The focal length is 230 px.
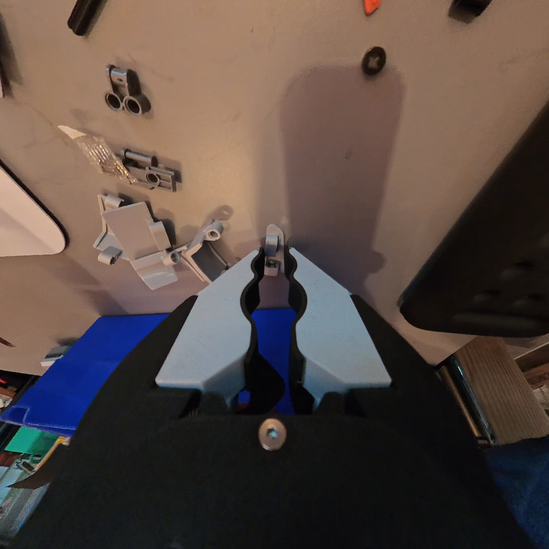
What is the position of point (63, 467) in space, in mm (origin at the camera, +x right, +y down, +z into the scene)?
(-44, 40, 48)

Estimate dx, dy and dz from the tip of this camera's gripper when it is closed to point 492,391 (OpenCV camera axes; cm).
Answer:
(38.6, 22.2, 25.6)

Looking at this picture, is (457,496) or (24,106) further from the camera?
(24,106)

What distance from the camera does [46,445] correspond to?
210.9 cm

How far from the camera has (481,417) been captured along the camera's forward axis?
0.931 feet

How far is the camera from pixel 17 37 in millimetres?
90

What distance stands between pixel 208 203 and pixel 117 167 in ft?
0.15

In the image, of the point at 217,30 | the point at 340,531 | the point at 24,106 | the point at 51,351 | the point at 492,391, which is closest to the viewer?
the point at 340,531

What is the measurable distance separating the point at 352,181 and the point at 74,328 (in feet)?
1.17

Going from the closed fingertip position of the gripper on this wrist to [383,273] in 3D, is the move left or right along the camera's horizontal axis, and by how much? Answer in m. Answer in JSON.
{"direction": "right", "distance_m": 0.074}

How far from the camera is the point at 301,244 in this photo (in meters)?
0.15

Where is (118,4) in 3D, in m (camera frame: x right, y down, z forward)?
(-0.055, -0.094, 0.080)

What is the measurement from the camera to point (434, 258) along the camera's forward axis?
0.450 ft

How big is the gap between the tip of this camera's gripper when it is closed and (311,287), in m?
0.06

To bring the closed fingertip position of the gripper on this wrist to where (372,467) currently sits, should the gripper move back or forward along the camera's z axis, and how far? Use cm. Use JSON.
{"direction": "back", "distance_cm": 10.7}

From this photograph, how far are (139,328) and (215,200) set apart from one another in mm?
161

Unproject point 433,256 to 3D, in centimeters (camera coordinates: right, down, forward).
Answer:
(9.7, -1.1, 14.0)

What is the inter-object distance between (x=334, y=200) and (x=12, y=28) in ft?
0.49

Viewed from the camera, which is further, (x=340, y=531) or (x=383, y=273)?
(x=383, y=273)

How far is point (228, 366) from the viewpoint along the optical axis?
0.07 meters

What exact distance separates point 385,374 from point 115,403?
0.237 ft

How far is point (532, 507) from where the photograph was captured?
0.15 metres

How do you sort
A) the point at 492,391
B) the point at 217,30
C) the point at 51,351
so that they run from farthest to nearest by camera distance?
the point at 492,391
the point at 51,351
the point at 217,30

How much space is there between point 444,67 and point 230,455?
5.30 inches

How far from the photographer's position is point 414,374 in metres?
0.07

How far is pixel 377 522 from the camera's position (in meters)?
0.04

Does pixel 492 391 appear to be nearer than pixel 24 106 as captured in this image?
No
